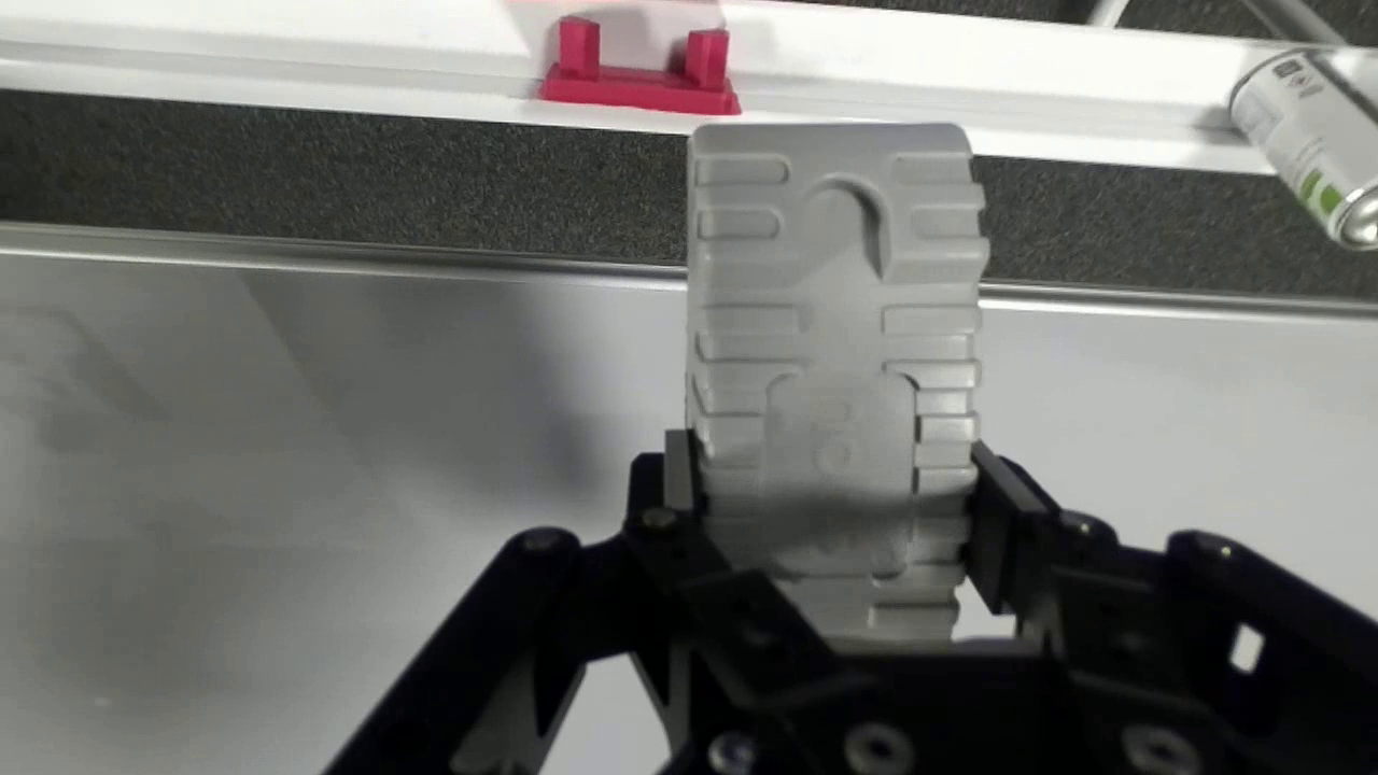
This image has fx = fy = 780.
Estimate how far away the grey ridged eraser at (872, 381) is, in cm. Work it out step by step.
Physical span ≈ 5.4 cm
Edges: (686, 380), (977, 383)
Span in pixels = √((977 - 686)² + (383 - 380)²) = 291 px
Depth = focal length · physical span / span in pixels = 780 · 5.4 / 291 = 14.5 cm
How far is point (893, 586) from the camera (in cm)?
15.0
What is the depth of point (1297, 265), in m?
1.661
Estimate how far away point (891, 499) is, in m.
0.148
